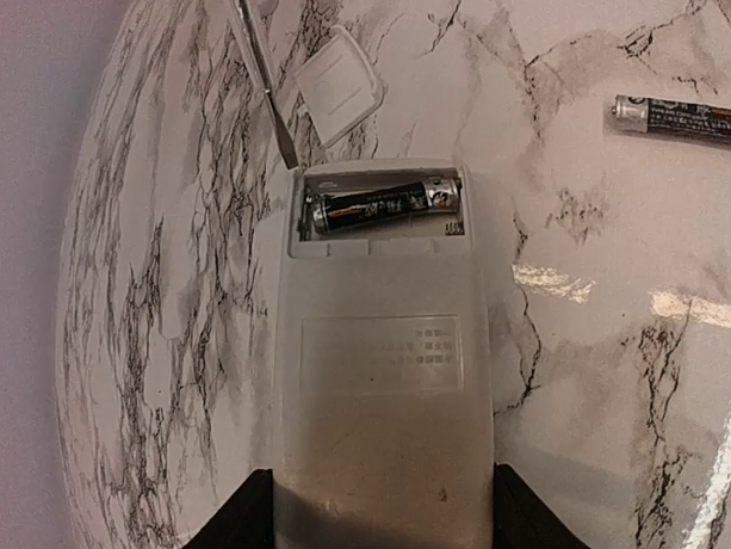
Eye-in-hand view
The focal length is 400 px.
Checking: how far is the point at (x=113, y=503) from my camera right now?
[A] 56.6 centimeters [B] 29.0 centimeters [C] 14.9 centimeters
B

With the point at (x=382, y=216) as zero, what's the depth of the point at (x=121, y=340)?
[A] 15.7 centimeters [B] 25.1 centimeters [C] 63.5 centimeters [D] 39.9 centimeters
A

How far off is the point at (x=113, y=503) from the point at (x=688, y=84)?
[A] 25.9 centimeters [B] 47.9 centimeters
B

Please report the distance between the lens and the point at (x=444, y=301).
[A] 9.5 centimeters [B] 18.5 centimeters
A

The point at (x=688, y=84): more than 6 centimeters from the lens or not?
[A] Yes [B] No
A

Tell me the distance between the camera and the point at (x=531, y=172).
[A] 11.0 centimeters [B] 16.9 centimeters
A

